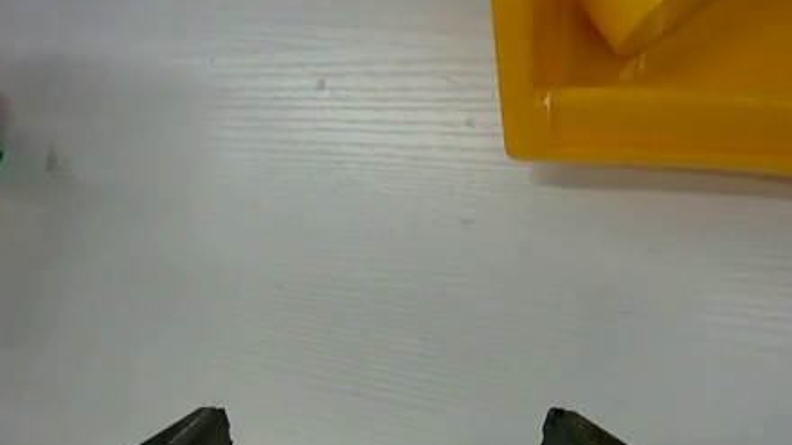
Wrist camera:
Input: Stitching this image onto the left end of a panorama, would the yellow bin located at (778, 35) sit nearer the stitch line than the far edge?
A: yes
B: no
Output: A
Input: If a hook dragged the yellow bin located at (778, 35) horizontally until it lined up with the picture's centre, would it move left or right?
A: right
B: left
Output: B
